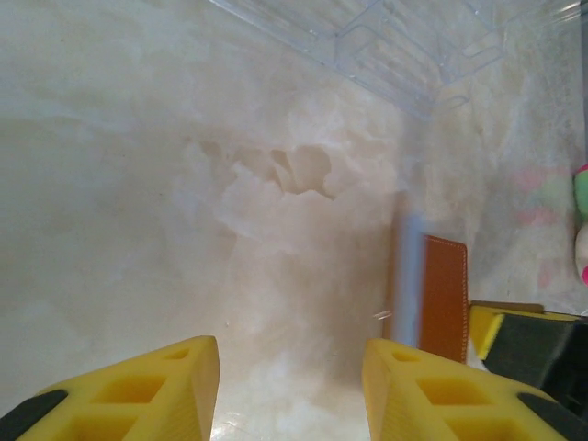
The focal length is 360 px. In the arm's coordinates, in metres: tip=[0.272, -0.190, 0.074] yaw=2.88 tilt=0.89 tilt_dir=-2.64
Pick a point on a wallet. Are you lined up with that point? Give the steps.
Wallet: at (444, 294)
Spot straight below the gripper: (185, 324)
Gap right in the picture ≈ 0.179 m
Gap up in the picture ≈ 0.002 m
Picture right, in the arm's axes = (cos(yaw), sin(yaw)) = (cos(2.88), sin(2.88)) = (-0.966, 0.259)
Picture up, in the arm's axes = (-sin(yaw), cos(yaw)) = (-0.259, -0.966)
Move = gap right × picture right + gap up × picture up = 0.179 × (-0.966, 0.259) + 0.002 × (-0.259, -0.966) = (-0.173, 0.044) m
New position = tip + move = (0.272, -0.190) + (-0.173, 0.044) = (0.099, -0.146) m
Distance to move = √((-0.173)² + 0.044²) = 0.179 m
Lined up (within 0.02 m)? 0.179 ≥ 0.02, so no
